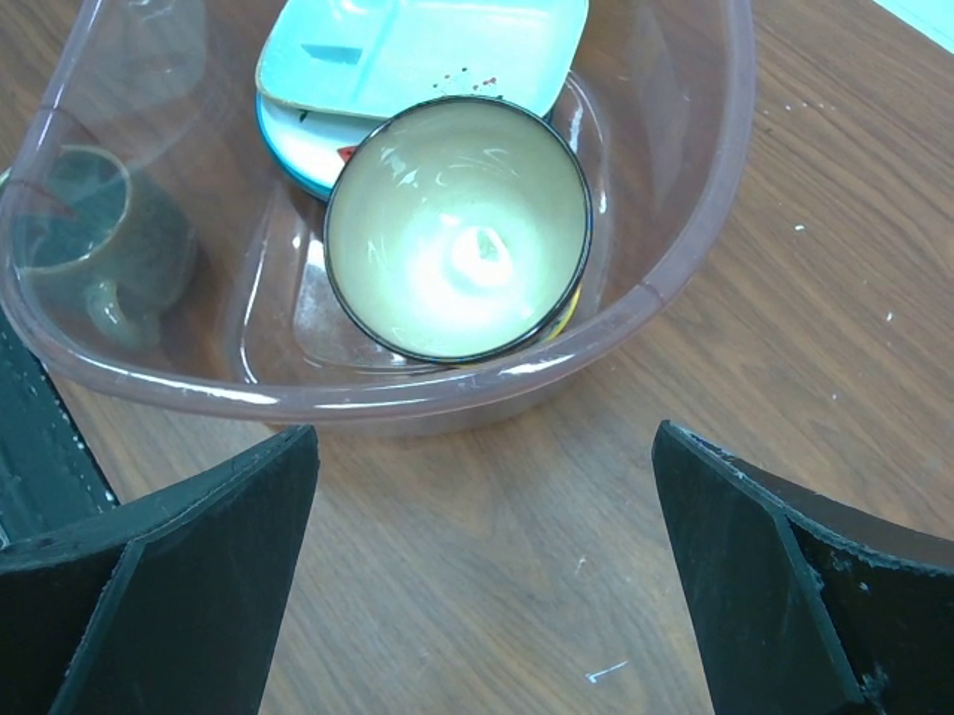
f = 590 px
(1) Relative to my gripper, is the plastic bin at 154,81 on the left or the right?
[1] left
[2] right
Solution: [1]
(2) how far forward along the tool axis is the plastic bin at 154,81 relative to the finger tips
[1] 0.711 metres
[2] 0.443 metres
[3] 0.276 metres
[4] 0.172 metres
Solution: [3]
